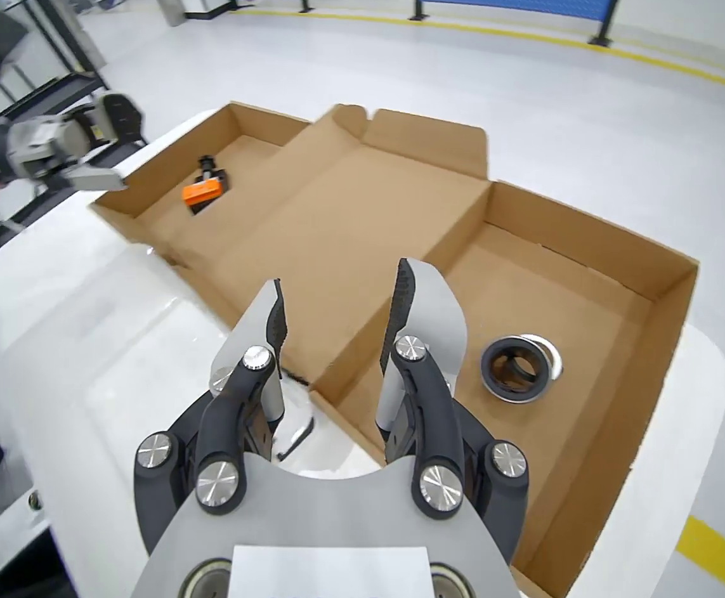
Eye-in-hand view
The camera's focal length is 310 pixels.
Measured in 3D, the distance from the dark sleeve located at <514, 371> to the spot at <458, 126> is 11.1 in.
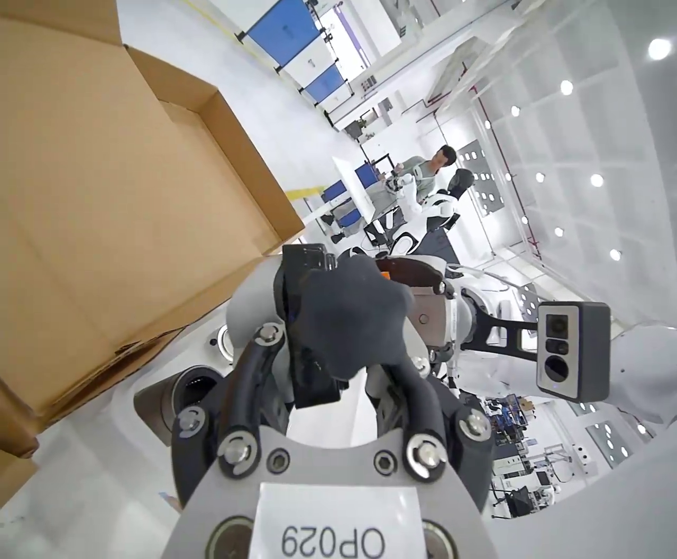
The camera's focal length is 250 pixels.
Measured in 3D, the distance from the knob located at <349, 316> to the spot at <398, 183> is 106.2 in.
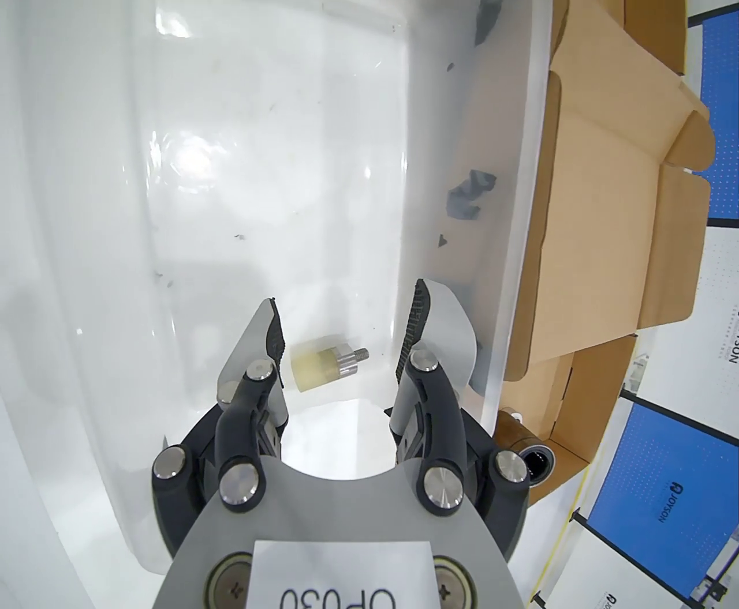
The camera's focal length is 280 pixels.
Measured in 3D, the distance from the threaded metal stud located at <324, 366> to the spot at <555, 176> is 9.1 in.
